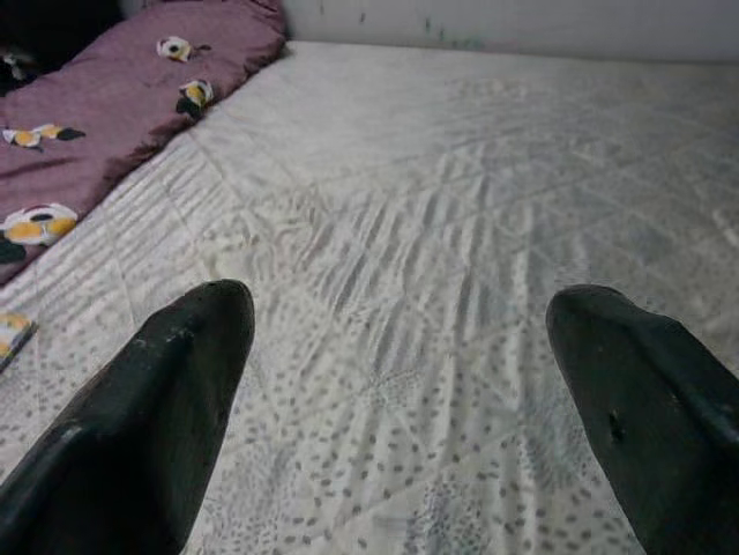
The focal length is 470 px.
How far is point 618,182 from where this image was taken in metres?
0.75

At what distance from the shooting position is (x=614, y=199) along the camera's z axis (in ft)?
2.32

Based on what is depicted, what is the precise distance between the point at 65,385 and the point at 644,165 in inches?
34.70

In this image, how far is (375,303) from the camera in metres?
0.55

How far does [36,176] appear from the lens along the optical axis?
748 millimetres

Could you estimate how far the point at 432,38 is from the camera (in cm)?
129.2

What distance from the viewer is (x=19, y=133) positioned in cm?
87.3

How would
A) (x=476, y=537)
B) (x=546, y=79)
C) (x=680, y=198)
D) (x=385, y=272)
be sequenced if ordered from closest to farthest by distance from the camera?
(x=476, y=537) → (x=385, y=272) → (x=680, y=198) → (x=546, y=79)

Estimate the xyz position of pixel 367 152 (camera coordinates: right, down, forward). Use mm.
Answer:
(-9, -224, 835)

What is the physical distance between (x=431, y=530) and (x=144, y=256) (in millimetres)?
493

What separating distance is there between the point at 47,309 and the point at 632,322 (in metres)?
0.64

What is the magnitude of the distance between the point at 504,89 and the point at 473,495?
926 millimetres

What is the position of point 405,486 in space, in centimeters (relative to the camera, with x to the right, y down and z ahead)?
(2.7, 17.1, 38.4)

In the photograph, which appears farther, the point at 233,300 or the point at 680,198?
the point at 680,198

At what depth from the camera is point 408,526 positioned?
360 millimetres

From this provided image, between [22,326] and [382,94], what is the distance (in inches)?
31.73

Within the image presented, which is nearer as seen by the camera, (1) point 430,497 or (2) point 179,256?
(1) point 430,497

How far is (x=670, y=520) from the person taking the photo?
0.207 feet

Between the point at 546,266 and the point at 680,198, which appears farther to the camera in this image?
the point at 680,198

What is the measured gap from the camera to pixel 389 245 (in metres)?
0.63

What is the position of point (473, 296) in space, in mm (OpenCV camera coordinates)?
(119, 22, 550)

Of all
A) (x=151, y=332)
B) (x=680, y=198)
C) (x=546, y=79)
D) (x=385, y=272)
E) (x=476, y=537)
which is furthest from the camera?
(x=546, y=79)

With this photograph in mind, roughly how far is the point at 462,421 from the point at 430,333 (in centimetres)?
10.9
